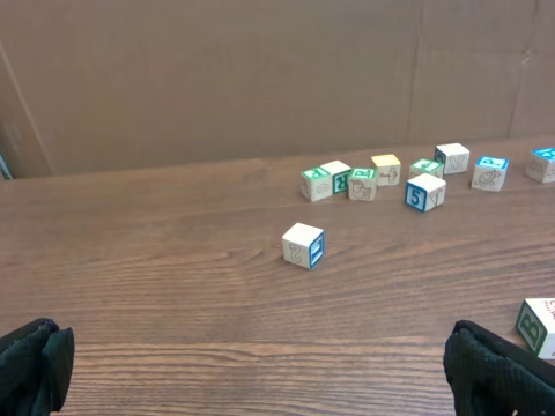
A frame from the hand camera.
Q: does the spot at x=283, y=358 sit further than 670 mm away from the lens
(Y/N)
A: N
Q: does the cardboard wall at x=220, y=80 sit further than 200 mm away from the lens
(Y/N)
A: Y
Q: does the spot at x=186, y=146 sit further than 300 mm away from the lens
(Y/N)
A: Y
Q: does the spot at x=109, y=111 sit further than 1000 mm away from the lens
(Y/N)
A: N
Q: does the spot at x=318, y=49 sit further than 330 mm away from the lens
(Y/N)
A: Y
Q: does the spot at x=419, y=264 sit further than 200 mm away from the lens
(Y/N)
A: Y
